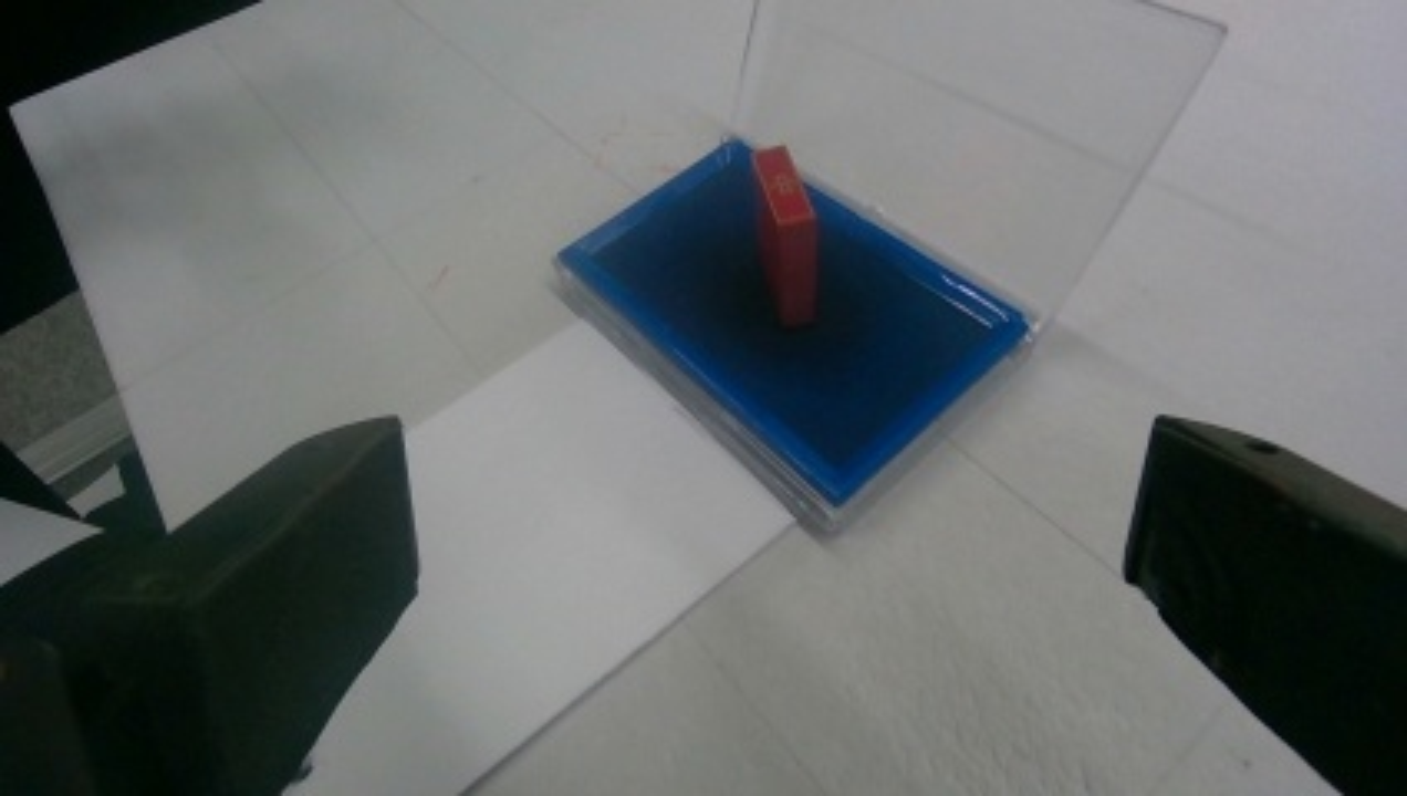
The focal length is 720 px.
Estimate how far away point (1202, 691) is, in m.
0.166
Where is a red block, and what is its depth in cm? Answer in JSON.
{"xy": [784, 207], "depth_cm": 18.9}
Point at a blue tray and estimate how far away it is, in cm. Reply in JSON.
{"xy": [834, 389], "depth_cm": 20.6}
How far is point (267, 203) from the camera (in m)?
0.315
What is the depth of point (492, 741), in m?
0.180
